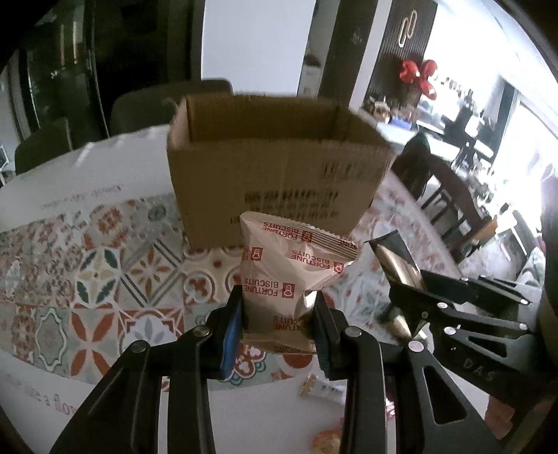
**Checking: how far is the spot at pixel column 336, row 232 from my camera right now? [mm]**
around 294 mm

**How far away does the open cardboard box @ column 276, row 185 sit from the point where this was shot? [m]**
around 0.198 m

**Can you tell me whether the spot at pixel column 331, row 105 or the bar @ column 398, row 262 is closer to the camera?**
the bar @ column 398, row 262

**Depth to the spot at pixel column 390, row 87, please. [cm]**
around 177.4 cm

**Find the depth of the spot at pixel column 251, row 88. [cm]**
around 105.7 cm

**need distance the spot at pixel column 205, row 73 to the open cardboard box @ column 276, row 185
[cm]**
around 118.1 cm

